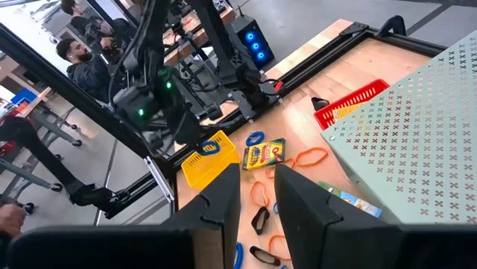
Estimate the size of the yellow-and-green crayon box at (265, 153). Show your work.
True span ≈ 11.1 cm
Opposite edges: (243, 159), (284, 149)
Span in the image = √((284 − 243)² + (159 − 149)²) = 42 px
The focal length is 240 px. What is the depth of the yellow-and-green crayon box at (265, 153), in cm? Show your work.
Distance = focal length × true span ÷ span in the image = 240 × 11.1 ÷ 42 = 63.4 cm
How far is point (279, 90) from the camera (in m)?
0.730
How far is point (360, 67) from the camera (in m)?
0.633
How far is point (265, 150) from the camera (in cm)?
61.0
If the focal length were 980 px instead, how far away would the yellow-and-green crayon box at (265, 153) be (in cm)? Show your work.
Distance = focal length × true span ÷ span in the image = 980 × 11.1 ÷ 42 = 259.0 cm
